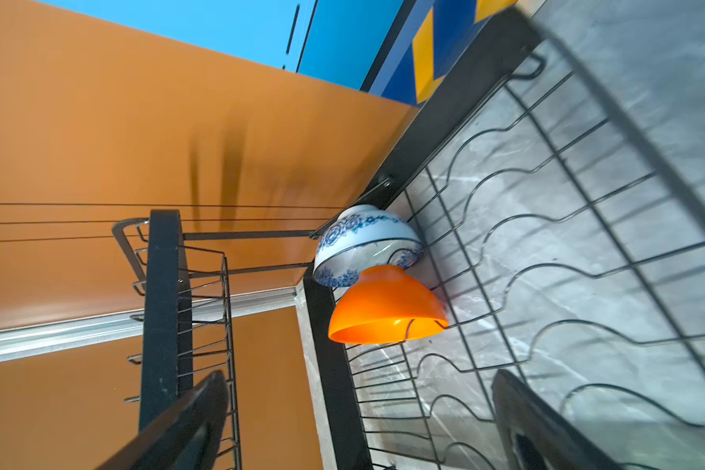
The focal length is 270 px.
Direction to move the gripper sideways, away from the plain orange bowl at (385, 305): left.
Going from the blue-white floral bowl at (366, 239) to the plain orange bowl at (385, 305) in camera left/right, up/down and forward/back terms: 1 cm right, 5 cm down and 1 cm back.
